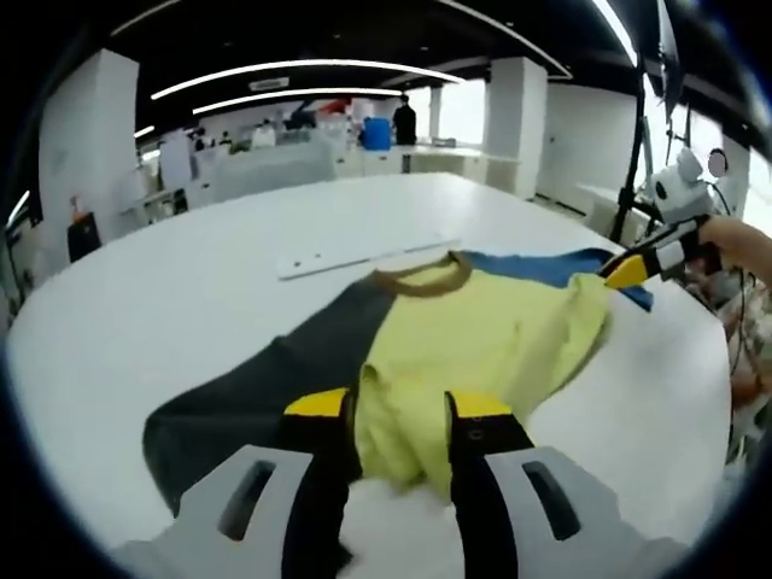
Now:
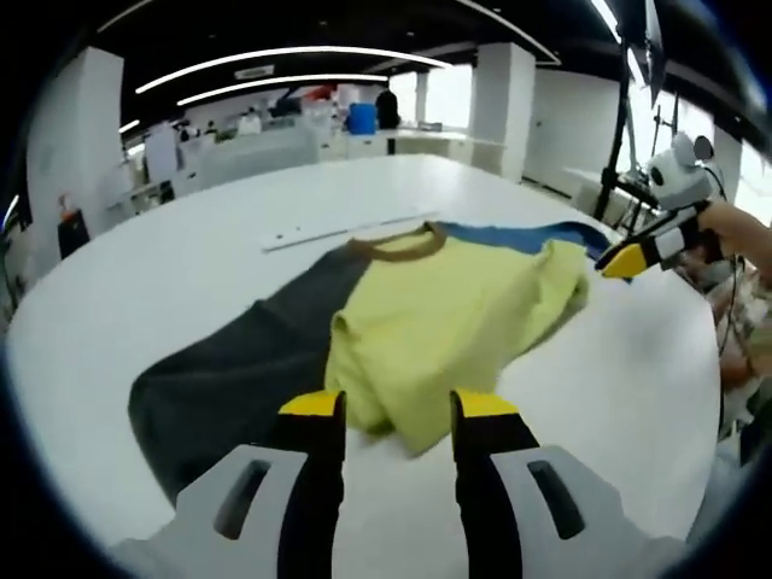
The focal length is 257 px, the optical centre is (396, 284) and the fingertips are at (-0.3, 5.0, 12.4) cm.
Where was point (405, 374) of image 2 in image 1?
[436, 421]
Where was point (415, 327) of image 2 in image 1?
[445, 372]
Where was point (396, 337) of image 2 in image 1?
[426, 384]
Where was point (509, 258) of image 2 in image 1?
[536, 293]
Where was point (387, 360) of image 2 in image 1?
[418, 407]
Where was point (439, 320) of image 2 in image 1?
[469, 363]
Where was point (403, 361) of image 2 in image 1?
[434, 407]
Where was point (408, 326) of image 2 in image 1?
[438, 371]
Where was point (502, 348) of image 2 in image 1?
[533, 392]
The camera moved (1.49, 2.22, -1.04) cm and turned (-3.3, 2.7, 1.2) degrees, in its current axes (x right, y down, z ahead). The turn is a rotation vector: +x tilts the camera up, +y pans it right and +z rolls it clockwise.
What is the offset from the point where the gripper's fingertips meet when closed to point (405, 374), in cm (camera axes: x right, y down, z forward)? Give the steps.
In image 1: (436, 421)
Lens distortion: too large to triangulate
Estimated depth: about 14.5 cm
Right of the camera: about 0.5 cm
Down from the camera: about 5.3 cm
From the fingertips = (right, down, depth) - fingertips = (0.5, 5.3, 14.5) - (-0.3, 5.0, 12.4) = (0.8, 0.3, 2.1) cm
Is that point where the fingertips would close? no
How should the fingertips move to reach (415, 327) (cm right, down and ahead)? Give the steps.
In image 1: (445, 372)
Lens distortion: too large to triangulate
Estimated depth: about 19.7 cm
Right of the camera = (x - centre x) * depth / focal length = (415 - 396) * 19.7 / 257 = 1.5 cm
Down from the camera = (y - centre y) * depth / focal length = (327 - 284) * 19.7 / 257 = 3.3 cm
From the fingertips = (right, down, depth) - fingertips = (1.5, 3.3, 19.7) - (-0.3, 5.0, 12.4) = (1.8, -1.7, 7.3) cm
Is that point where the fingertips would close? no
